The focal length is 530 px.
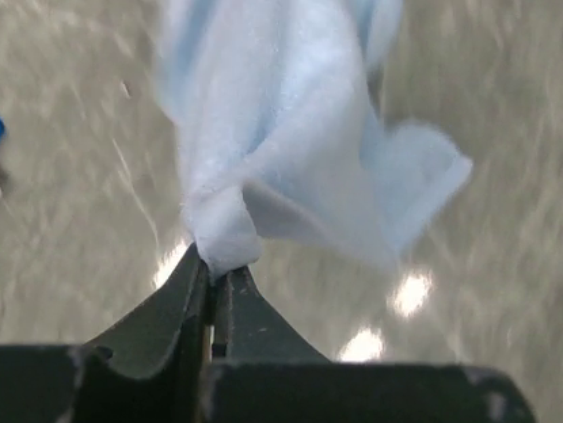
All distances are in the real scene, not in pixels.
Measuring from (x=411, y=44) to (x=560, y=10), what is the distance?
92mm

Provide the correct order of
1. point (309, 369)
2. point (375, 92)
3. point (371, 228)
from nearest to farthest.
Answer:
point (309, 369) < point (371, 228) < point (375, 92)

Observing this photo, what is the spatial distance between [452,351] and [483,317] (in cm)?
3.0

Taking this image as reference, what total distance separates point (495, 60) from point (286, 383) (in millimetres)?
350

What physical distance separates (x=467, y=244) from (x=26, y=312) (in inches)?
12.03

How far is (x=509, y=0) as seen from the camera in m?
0.336

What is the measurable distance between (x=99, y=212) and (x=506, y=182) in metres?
0.269

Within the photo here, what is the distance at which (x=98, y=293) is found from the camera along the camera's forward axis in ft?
1.195

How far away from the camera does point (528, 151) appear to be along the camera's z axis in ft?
1.126

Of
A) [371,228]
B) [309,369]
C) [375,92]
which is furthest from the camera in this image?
[375,92]

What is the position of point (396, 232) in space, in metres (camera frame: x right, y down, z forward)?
(0.071, 0.013, 0.338)

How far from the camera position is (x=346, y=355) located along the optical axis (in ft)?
1.179

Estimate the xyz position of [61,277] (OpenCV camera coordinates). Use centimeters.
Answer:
(-15.5, 4.6, 36.5)

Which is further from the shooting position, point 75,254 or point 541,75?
point 75,254

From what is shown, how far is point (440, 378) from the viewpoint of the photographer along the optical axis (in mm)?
34

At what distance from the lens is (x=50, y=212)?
36.1 centimetres

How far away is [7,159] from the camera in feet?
1.181

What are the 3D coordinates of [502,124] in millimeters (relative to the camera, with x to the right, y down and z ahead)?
(139, -55, 342)

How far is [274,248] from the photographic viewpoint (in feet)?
1.164

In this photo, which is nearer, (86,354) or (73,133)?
(86,354)

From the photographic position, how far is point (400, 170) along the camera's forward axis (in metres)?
0.337

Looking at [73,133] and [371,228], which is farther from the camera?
[73,133]

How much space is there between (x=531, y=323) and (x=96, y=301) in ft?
0.946
